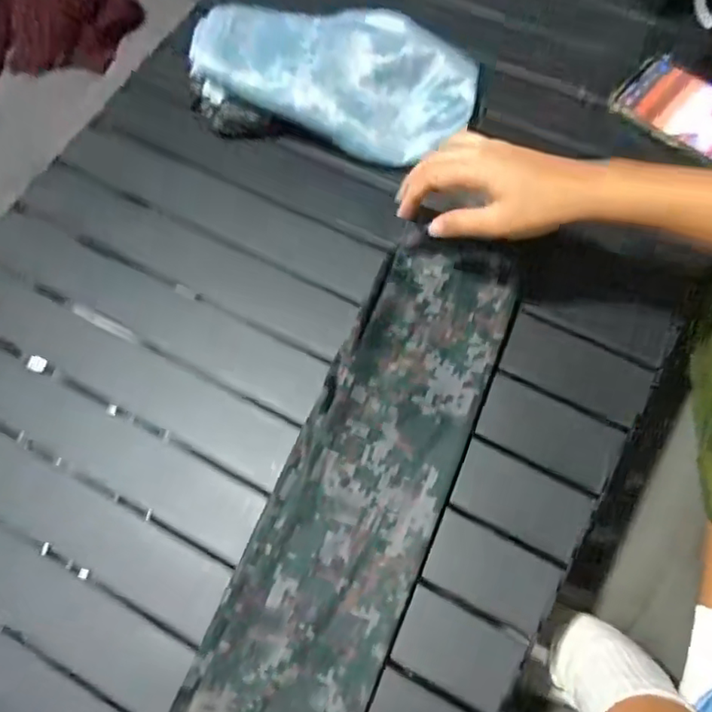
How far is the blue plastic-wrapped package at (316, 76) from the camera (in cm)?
54.2
